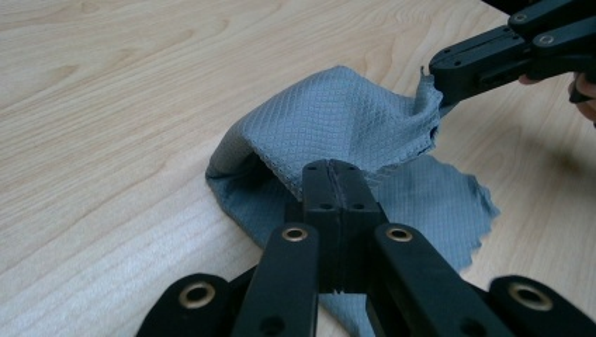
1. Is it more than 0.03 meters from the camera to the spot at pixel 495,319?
Yes.
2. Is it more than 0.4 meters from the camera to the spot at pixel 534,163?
No.
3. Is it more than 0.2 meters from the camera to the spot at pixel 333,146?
No.
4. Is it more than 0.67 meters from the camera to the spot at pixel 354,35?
No.
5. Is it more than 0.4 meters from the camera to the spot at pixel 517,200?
No.
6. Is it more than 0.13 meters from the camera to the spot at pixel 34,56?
Yes.
